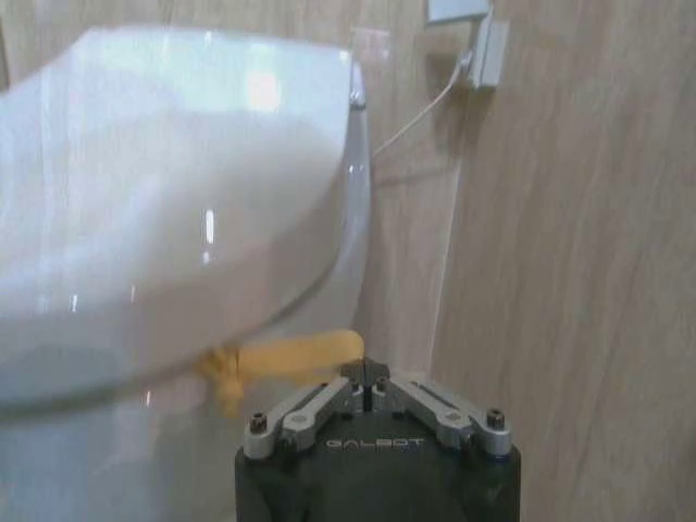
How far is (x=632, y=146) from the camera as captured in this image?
1.172 feet

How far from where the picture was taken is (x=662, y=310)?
310 mm

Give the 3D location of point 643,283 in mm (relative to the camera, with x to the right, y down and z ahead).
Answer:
(279, 11, 331)

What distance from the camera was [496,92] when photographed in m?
0.693

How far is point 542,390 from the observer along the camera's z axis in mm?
475

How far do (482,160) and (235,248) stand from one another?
0.631 meters

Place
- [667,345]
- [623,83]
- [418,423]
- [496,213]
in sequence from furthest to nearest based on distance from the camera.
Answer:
[496,213]
[623,83]
[667,345]
[418,423]

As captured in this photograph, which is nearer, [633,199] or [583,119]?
[633,199]

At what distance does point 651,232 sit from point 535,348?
0.671ft

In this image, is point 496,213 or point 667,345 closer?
point 667,345

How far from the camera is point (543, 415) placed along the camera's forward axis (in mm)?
467

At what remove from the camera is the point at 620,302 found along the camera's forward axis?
0.357 metres

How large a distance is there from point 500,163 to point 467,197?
0.479 ft

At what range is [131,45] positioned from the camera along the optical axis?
1.440 ft

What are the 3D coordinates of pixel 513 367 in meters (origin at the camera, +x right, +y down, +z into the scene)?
(0.257, 0.117, 0.552)

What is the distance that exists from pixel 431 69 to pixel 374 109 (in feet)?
0.458

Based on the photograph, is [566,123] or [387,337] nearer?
[566,123]

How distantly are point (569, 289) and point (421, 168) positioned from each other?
1.354 ft

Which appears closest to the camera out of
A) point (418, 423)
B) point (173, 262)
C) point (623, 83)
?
point (418, 423)

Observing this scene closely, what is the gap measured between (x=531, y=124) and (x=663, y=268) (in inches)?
11.82

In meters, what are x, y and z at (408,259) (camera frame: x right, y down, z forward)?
(0.132, -0.015, 0.815)

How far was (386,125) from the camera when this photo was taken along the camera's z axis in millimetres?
800

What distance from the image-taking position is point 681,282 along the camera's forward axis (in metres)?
0.296
